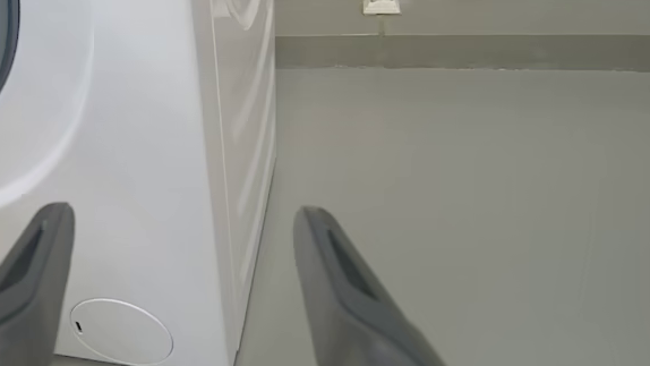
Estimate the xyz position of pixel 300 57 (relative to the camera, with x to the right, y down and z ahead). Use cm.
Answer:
(-4.3, -24.4, 108.7)

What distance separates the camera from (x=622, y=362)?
625 mm

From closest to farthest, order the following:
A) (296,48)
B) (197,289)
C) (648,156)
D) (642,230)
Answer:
(197,289) → (642,230) → (648,156) → (296,48)

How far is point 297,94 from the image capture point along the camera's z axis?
1.039 m

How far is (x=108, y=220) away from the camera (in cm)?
42.5

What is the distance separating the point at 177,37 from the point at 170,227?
0.160m

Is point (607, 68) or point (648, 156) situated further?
point (607, 68)

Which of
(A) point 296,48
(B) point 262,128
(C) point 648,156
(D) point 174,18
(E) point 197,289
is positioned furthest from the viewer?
(A) point 296,48

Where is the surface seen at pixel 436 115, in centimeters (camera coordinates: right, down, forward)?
(18.0, -11.5, 99.8)

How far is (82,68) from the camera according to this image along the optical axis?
0.362m

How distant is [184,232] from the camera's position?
0.430m

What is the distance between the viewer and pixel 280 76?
1.096 m

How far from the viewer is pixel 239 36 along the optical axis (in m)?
0.477

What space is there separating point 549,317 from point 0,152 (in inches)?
22.63

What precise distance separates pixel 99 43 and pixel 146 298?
9.53 inches

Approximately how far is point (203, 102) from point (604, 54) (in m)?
0.949

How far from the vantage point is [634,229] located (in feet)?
2.588

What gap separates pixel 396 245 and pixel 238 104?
0.330 m

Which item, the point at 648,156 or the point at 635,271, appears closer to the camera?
the point at 635,271

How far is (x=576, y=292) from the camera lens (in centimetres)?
69.5

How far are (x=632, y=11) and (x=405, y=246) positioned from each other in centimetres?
72.8

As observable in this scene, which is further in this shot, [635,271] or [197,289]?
[635,271]

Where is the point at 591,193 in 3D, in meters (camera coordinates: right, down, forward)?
(0.341, 0.010, 0.847)
